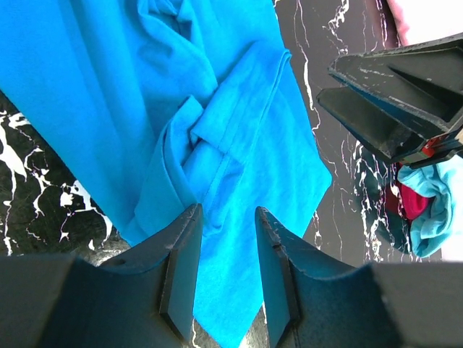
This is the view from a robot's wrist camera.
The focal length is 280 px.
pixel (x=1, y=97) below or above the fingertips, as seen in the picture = Above.
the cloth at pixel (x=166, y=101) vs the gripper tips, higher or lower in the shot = Higher.
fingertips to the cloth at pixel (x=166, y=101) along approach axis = 0.07 meters.
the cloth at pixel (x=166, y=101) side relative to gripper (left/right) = Left.
